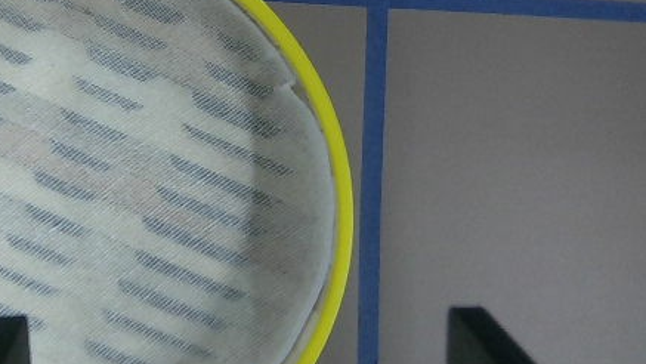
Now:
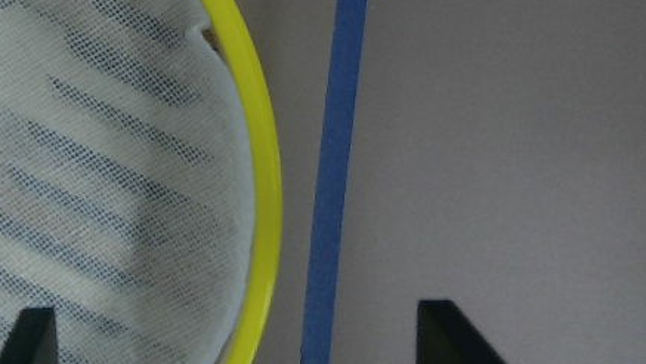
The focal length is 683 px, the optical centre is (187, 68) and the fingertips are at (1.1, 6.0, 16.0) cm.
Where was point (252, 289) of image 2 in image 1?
[338, 252]
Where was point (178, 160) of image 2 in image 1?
[273, 174]
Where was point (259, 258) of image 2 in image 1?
[341, 233]
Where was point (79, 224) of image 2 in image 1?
[208, 223]
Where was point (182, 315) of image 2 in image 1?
[283, 280]
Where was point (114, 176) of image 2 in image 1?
[230, 189]
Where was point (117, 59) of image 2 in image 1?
[228, 109]
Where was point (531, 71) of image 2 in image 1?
[507, 98]
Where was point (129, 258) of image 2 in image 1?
[244, 244]
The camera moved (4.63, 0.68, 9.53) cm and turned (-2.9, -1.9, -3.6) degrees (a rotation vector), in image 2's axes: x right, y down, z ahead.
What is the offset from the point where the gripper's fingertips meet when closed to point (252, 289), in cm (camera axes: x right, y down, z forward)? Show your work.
Match in image 1: (338, 252)
Lens distortion: small
Corrected for the turn = (338, 252) rotated by (2.9, 1.9, 3.6) degrees = (349, 226)
Parallax in x = 349 − 252 = 97 px
Pixels from centre = 349 − 187 = 162 px
Depth = (focal length × move right − pixels from centre × move ahead) ÷ parallax = (683 × 4.63 − 162 × 9.53) ÷ 97 = (3162.29 − 1543.86) ÷ 97 = 1618.43 ÷ 97 = 16.7 cm
Right of the camera = (x − centre x) × depth ÷ focal length = (252 − 187) × 16.7 ÷ 683 = 1.6 cm
Down from the camera = (y − centre y) × depth ÷ focal length = (289 − 68) × 16.7 ÷ 683 = 5.4 cm
From the fingertips = (right, down, depth) − fingertips = (1.6, 5.4, 16.7) − (1.1, 6.0, 16.0) = (0.5, -0.6, 0.7) cm
Between the fingers? maybe
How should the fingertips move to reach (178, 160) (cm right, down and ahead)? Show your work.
Match in image 1: (273, 174)
Lens distortion: small
Corrected for the turn = (273, 174) rotated by (2.9, 1.9, 3.6) degrees = (290, 145)
Parallax in x = 290 − 178 = 112 px
Pixels from centre = 290 − 187 = 103 px
Depth = (focal length × move right − pixels from centre × move ahead) ÷ parallax = (683 × 4.63 − 103 × 9.53) ÷ 112 = (3162.29 − 981.59) ÷ 112 = 2180.7 ÷ 112 = 19.5 cm
Right of the camera = (x − centre x) × depth ÷ focal length = (178 − 187) × 19.5 ÷ 683 = -0.3 cm
Down from the camera = (y − centre y) × depth ÷ focal length = (160 − 68) × 19.5 ÷ 683 = 2.6 cm
From the fingertips = (right, down, depth) − fingertips = (-0.3, 2.6, 19.5) − (1.1, 6.0, 16.0) = (-1.4, -3.4, 3.5) cm
Between the fingers? no
